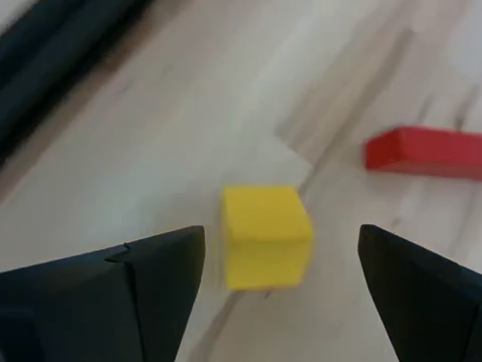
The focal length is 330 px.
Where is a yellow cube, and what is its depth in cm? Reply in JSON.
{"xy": [267, 230], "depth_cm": 10.8}
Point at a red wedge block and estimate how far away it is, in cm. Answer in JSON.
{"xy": [413, 150], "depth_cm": 12.5}
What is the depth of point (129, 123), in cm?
12.4
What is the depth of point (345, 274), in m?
0.136
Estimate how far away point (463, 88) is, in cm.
16.3
